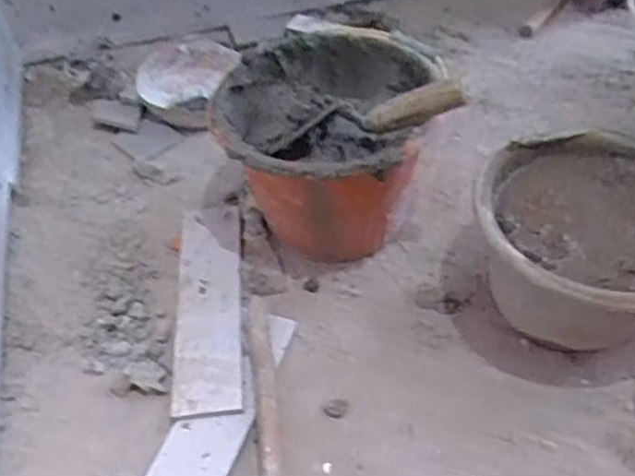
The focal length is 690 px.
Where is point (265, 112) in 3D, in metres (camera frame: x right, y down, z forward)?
(-0.067, -0.161, 0.883)

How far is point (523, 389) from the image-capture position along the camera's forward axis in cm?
76.2

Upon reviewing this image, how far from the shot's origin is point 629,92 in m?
1.175

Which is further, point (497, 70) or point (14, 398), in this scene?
point (497, 70)

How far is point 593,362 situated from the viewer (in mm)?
778

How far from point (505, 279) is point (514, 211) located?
0.309 ft

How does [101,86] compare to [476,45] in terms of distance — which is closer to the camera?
[101,86]

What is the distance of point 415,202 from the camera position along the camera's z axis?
923 mm

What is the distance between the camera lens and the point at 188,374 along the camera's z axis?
774 millimetres

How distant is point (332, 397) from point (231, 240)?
0.265m

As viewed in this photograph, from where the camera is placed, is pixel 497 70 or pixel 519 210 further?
pixel 497 70

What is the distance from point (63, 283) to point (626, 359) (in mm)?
692

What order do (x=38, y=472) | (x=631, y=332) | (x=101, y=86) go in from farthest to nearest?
1. (x=101, y=86)
2. (x=631, y=332)
3. (x=38, y=472)

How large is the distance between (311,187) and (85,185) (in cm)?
42.9

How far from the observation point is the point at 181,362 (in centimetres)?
79.2

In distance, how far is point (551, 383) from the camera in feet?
2.520

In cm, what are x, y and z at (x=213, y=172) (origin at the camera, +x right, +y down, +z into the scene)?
(-15.7, -9.9, 104.3)

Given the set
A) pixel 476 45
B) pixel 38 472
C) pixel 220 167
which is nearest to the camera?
pixel 38 472

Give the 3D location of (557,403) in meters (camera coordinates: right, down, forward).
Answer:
(0.260, 0.179, 0.749)

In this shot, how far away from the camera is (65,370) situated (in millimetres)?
796

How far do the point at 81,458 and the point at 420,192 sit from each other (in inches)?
21.05

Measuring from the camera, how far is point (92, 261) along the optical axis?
35.96 inches

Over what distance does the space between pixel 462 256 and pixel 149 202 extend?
44.4 cm
